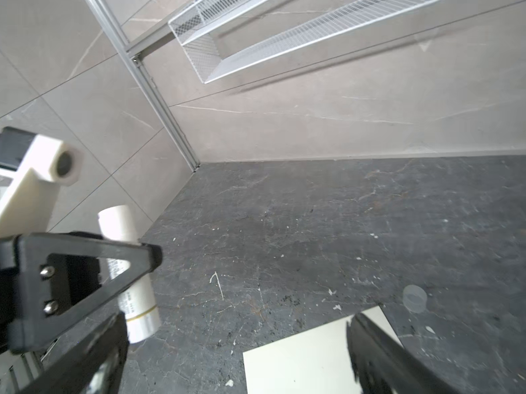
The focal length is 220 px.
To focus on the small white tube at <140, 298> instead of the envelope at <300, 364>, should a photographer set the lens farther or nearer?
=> nearer
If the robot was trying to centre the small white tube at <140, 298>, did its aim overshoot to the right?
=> yes
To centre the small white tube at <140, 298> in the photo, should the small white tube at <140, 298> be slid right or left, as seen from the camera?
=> right
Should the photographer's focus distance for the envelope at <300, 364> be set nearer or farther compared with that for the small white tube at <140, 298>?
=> farther
